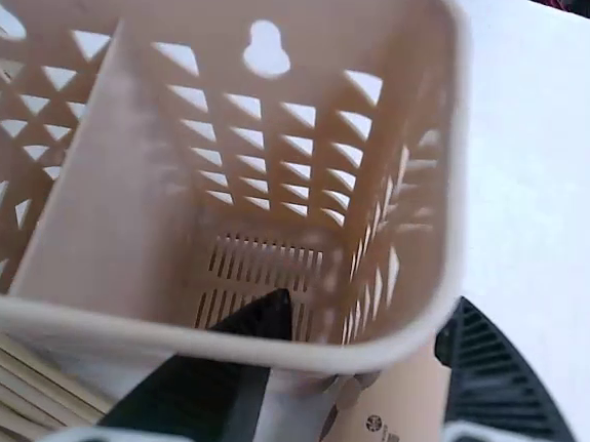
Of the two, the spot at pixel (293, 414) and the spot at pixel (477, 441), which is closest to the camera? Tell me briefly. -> That's the spot at pixel (477, 441).
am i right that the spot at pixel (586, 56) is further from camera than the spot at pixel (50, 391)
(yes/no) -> Yes
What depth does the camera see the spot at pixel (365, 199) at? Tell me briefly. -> It's 20.1 centimeters away.
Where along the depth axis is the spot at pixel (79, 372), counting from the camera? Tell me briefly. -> Maybe 22.0 centimeters.
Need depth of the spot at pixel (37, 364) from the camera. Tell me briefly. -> The spot at pixel (37, 364) sits about 22.0 centimeters away.
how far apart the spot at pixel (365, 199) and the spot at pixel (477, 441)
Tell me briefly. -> It comes to 13.3 centimeters.
